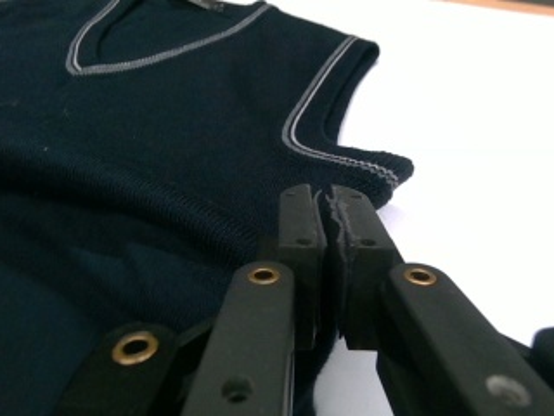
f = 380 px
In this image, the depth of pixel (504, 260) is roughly 6.6 in.
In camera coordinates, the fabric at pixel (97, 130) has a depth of 8.6 in.
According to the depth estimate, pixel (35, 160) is 6.7 in from the camera.
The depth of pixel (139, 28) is 12.5 in.
